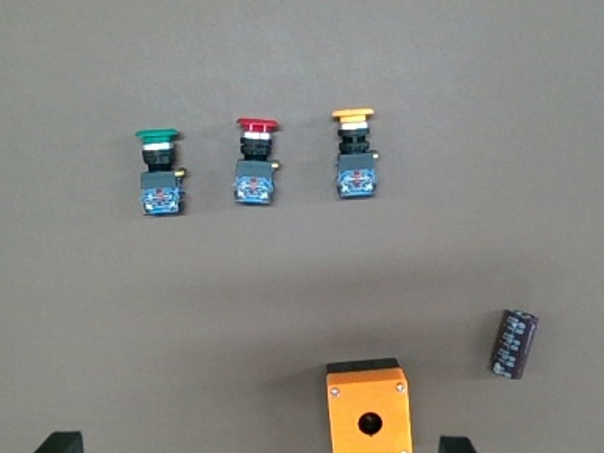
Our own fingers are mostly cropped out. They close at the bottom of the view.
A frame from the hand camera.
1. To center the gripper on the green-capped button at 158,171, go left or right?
Left.
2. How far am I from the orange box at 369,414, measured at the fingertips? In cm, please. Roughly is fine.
40cm.
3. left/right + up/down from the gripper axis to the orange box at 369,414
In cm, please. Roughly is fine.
Right 7cm and down 15cm.
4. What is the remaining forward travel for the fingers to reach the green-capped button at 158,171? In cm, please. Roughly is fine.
41cm.
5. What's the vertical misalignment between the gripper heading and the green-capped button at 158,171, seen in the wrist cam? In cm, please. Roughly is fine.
Up 7cm.
